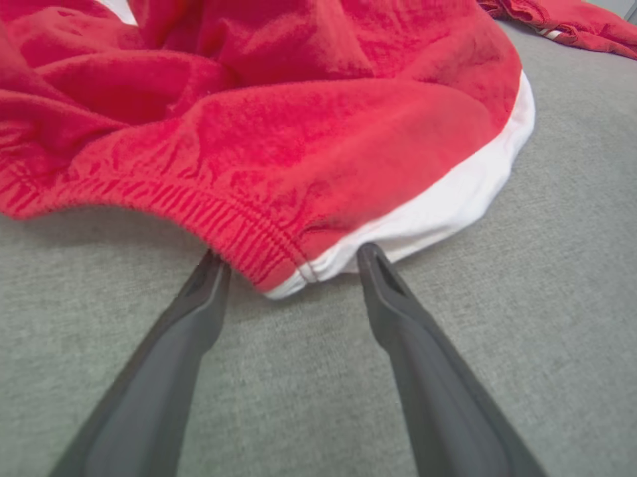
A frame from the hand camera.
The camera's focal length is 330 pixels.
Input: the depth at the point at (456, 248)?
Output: 149mm
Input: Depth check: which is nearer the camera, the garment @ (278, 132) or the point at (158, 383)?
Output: The point at (158, 383)
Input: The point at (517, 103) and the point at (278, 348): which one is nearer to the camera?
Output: The point at (278, 348)
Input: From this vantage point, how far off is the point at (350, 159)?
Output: 118mm
